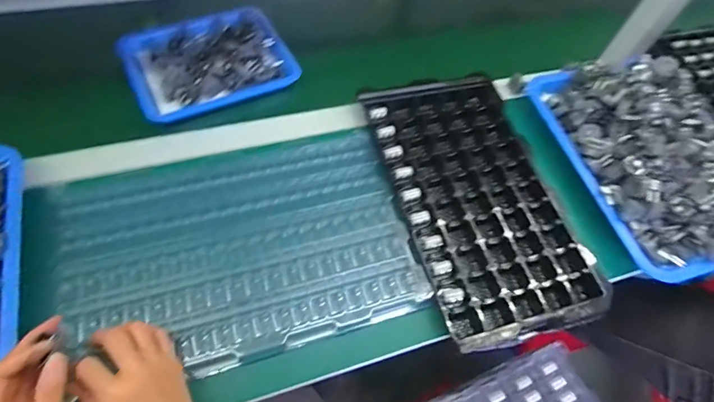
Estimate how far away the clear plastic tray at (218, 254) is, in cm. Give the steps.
Edges: (50, 299), (407, 231)
Physical size ≈ 40.4 cm
Apparent size = sqrt((407 - 50)^2 + (299 - 231)^2) = 363 px
Focal length ≈ 430 px
Distance = focal length * physical size / apparent size = 430 * 40.4 / 363 = 47.9 cm
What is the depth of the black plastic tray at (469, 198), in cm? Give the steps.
Edges: (432, 82), (539, 333)
Physical size ≈ 34.5 cm
Apparent size = sqrt((539 - 432)^2 + (333 - 82)^2) = 273 px
Distance = focal length * physical size / apparent size = 430 * 34.5 / 273 = 54.3 cm
